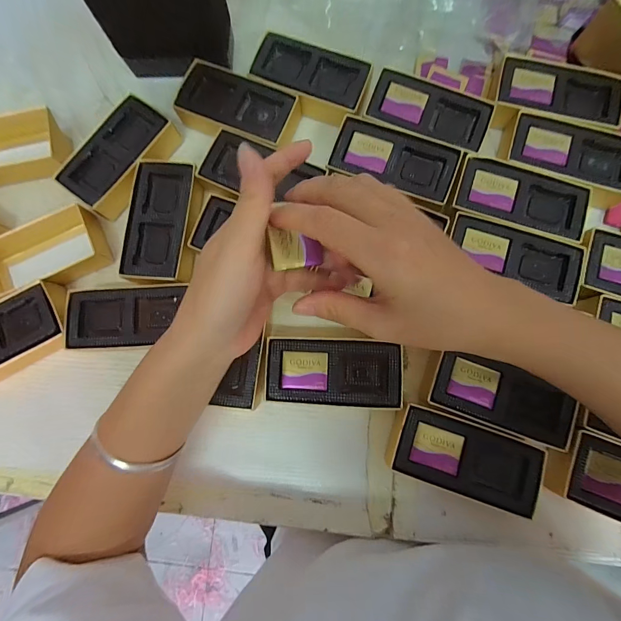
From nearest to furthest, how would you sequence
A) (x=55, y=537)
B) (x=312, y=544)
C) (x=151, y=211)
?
(x=55, y=537) → (x=312, y=544) → (x=151, y=211)

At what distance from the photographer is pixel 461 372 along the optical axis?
10.87 inches

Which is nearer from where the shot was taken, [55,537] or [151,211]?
[55,537]

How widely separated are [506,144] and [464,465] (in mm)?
287

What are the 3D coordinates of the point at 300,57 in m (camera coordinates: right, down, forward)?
(-0.010, -0.251, 0.327)

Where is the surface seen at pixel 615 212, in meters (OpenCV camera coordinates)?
(0.296, -0.095, 0.319)

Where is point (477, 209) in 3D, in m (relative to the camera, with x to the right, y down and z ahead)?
(0.151, -0.092, 0.299)

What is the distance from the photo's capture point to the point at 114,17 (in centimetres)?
30.1

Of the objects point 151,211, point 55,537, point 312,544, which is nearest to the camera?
point 55,537

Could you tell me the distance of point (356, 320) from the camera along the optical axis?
0.605 feet

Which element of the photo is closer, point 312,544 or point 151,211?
point 312,544

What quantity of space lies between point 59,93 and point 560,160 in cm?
52.1

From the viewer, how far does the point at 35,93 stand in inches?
14.22

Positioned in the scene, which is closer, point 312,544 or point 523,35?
point 312,544

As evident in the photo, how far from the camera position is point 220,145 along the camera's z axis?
1.043 feet

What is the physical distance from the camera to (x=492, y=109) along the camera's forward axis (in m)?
0.31

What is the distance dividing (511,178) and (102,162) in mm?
389

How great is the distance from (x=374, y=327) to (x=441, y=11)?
1.280ft

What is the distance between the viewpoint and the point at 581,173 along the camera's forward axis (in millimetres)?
308

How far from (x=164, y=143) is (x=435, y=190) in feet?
0.87

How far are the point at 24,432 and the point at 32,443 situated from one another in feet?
0.04

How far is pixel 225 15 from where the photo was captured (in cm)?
32.3

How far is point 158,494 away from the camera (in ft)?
0.78
